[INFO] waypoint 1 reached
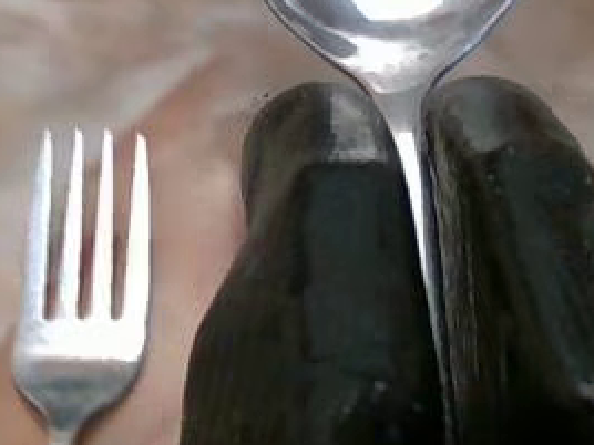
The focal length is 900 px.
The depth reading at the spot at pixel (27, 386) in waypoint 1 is 15 centimeters.
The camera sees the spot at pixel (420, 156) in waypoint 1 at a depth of 10 centimeters.
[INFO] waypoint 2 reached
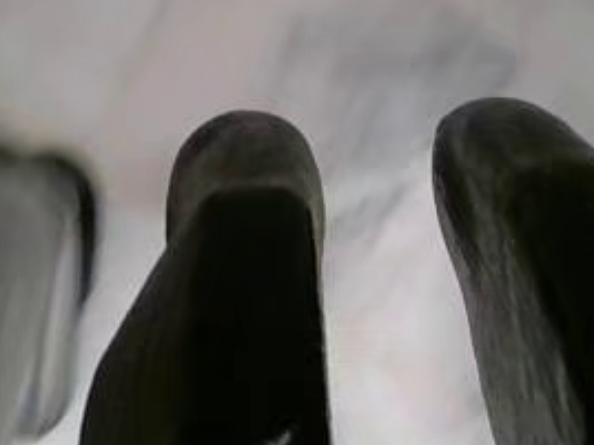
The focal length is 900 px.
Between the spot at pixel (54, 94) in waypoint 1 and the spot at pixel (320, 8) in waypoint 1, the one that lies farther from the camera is the spot at pixel (54, 94) in waypoint 1.
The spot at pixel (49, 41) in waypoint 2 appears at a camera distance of 62 centimeters.
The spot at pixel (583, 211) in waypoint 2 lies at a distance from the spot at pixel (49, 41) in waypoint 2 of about 60 centimeters.
